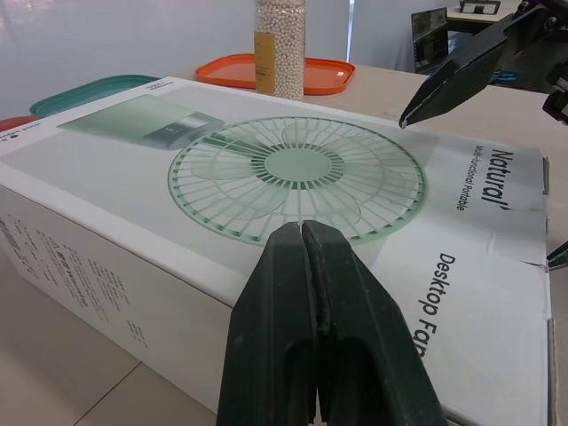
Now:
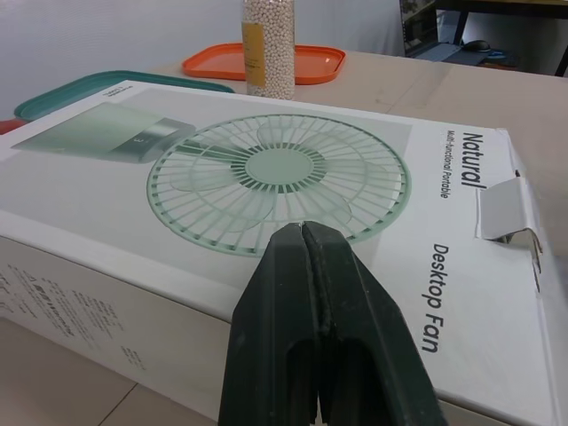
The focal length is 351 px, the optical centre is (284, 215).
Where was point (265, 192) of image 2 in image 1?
[279, 186]
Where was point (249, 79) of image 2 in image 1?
[259, 87]
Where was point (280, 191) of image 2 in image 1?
[294, 187]
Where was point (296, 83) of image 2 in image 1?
[305, 93]
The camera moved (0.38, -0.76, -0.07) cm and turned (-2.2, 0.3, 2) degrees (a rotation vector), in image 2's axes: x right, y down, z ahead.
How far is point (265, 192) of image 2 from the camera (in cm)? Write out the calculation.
Match in image 1: (279, 186)
Lens distortion: small
Corrected for the turn = (279, 186) rotated by (2.2, -0.3, -2) degrees = (276, 173)
Parallax in y = 173 - 192 = -19 px
Pixels from centre = 173 - 215 = -42 px
Depth = (focal length * move down - pixels from centre * move ahead) / parallax = (351 * (-0.76) - (-42) * (-0.07)) / (-19) = (-266.76 - 2.94) / (-19) = -269.7 / (-19) = 14.2 cm
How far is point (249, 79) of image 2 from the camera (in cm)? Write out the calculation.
Match in image 1: (259, 87)
Lens distortion: small
Corrected for the turn = (259, 87) rotated by (2.2, -0.3, -2) degrees = (252, 72)
Parallax in y = 72 - 79 = -7 px, too small to triangulate
Depth ≈ 42.2 cm
